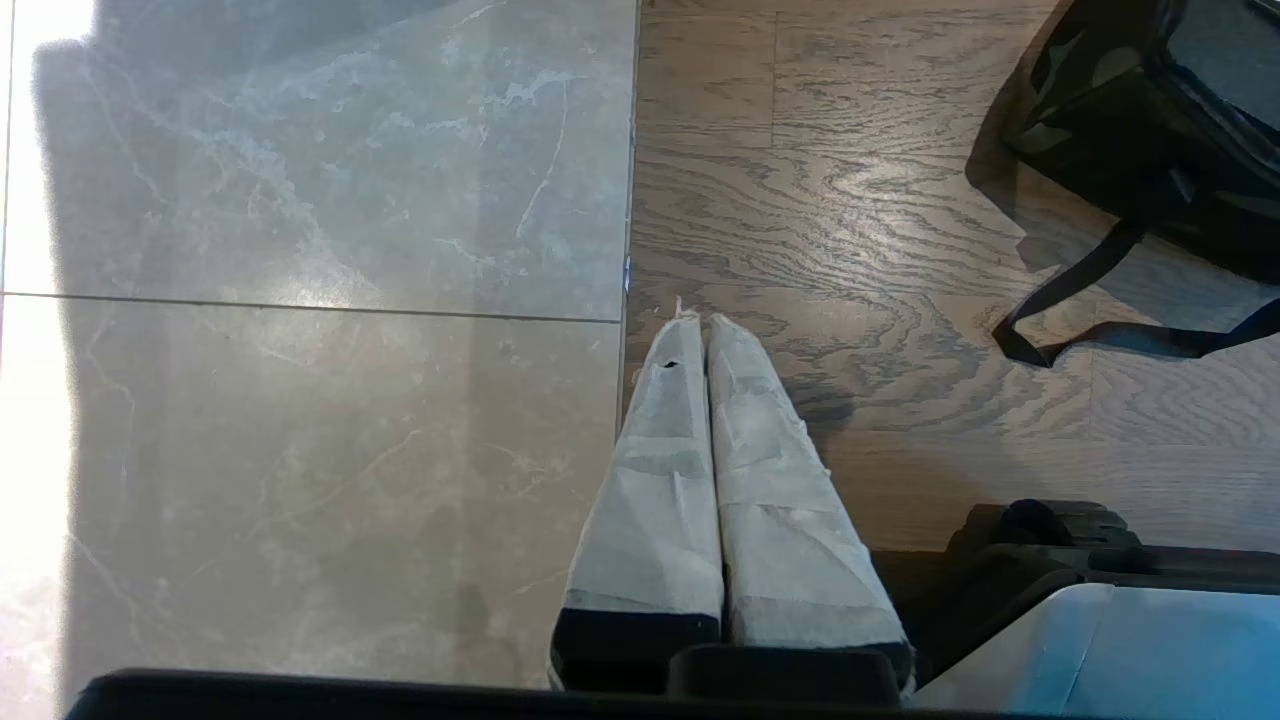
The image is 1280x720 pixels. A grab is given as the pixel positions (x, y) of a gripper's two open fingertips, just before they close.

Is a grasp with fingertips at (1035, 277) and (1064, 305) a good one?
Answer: Yes

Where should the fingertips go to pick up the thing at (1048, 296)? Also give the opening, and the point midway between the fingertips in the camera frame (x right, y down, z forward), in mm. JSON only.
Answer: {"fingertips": [[1046, 266], [1072, 306]], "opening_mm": 43, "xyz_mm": [377, -76, 586]}

